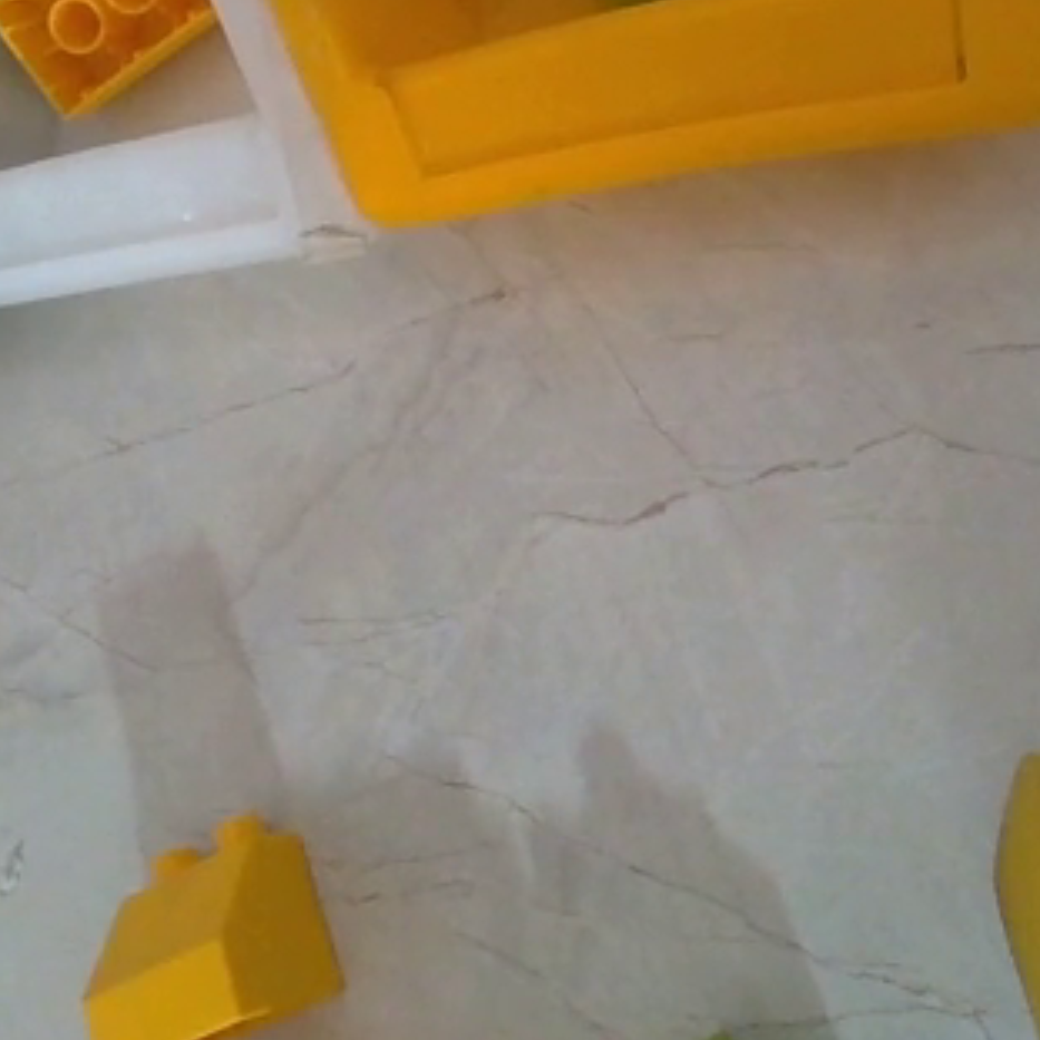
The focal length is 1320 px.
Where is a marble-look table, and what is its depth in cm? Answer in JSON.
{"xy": [901, 530], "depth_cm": 21.1}
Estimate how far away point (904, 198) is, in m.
0.226
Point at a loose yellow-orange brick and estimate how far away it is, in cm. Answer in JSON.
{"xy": [215, 948], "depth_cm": 21.3}
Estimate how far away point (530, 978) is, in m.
0.219
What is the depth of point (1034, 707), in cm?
19.5
